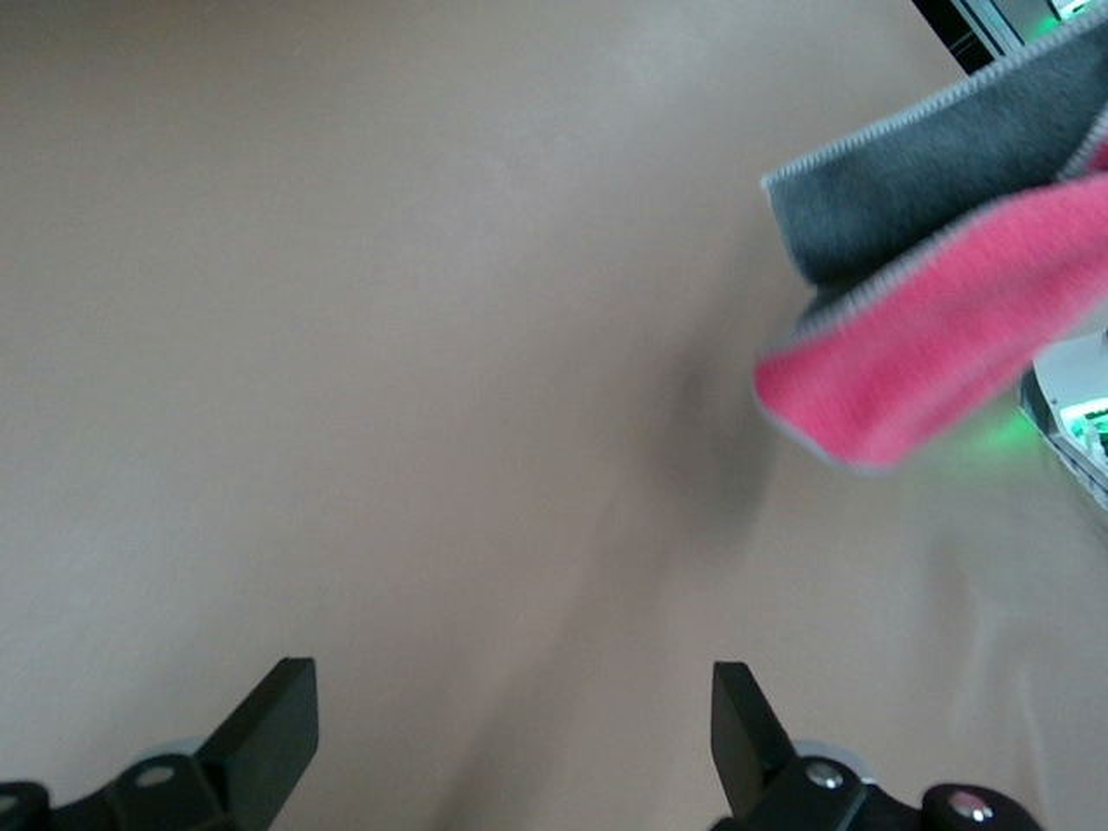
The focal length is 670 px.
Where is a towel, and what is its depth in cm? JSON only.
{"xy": [913, 347], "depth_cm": 27.4}
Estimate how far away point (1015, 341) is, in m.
0.263
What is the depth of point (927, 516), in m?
0.636
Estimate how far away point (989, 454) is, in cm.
75.7
